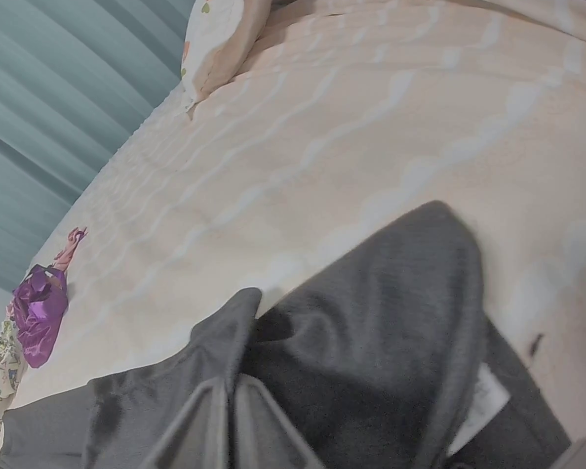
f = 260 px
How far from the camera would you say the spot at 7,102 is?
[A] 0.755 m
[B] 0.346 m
A
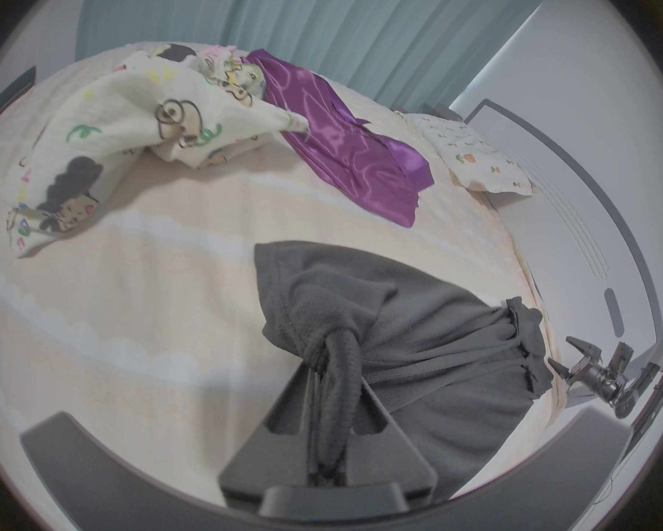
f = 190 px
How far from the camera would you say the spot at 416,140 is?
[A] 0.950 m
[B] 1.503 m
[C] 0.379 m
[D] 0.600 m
D
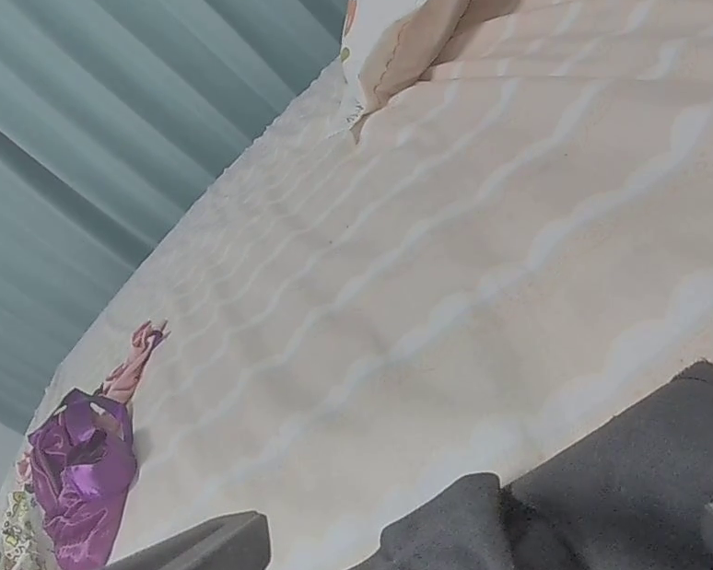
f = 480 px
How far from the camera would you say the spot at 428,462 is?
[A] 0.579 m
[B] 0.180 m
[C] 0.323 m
B
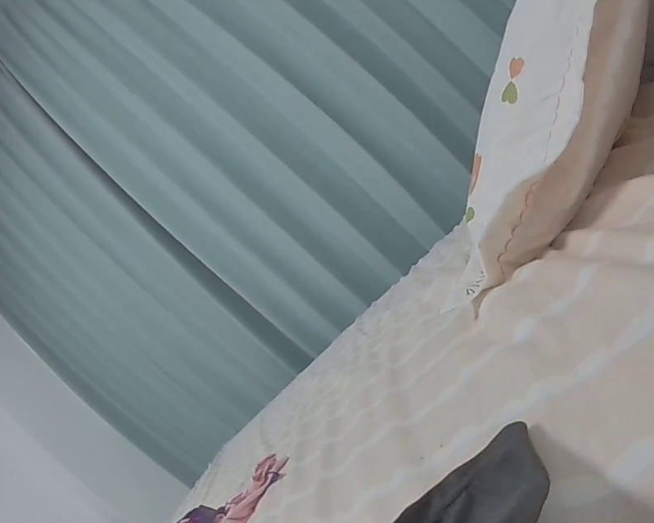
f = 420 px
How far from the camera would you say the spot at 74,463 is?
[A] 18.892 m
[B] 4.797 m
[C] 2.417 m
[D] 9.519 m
C
